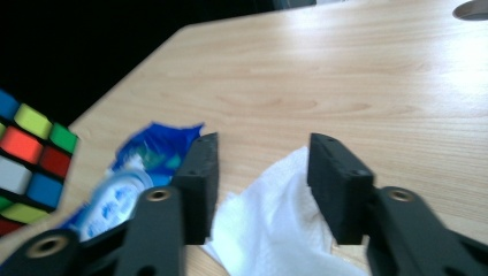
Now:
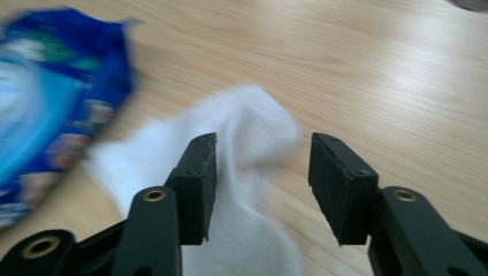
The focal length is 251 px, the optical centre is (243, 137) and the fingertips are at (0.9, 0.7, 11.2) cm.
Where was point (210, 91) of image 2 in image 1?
[268, 160]
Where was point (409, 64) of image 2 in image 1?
[433, 91]
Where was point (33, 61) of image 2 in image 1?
[144, 170]
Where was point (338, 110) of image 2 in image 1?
[377, 151]
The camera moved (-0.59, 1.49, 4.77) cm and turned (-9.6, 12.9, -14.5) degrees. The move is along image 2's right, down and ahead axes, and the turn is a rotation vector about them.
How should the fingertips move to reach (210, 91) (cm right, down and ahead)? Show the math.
In image 1: (268, 160)
Lens distortion: small
With the camera's turn undone = (268, 160) rotated by (9.6, -12.9, 14.5) degrees = (210, 116)
Shift in y = 116 - 91 = 25 px
Pixels from centre = 116 - 137 = -21 px
Depth = (focal length * move down - pixels from centre * move ahead) / shift = (251 * 1.49 - (-21) * 4.77) / 25 = (373.99 - (-100.17)) / 25 = 474.16 / 25 = 19.0 cm
Right of the camera = (x - centre x) * depth / focal length = (210 - 243) * 19.0 / 251 = -2.5 cm
Down from the camera = (y - centre y) * depth / focal length = (91 - 137) * 19.0 / 251 = -3.5 cm
Offset = (right, down, depth) - fingertips = (-2.5, -3.5, 19.0) - (0.9, 0.7, 11.2) = (-3.4, -4.2, 7.8) cm
Between the fingers? no
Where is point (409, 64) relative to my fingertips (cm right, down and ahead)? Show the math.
In image 1: (433, 91)
Lens distortion: small
With the camera's turn undone = (433, 91) rotated by (9.6, -12.9, 14.5) degrees = (370, 94)
Shift in x = 370 - 409 = -39 px
Pixels from centre = 370 - 243 = 127 px
Depth = (focal length * move right - pixels from centre * move ahead) / shift = (251 * (-0.59) - 127 * 4.77) / (-39) = (-148.09 - 605.79) / (-39) = -753.88 / (-39) = 19.3 cm
Right of the camera ≈ 12.9 cm
Down from the camera ≈ -5.7 cm
Offset = (right, down, depth) - fingertips = (12.9, -5.7, 19.3) - (0.9, 0.7, 11.2) = (12.0, -6.4, 8.1) cm
Between the fingers? no
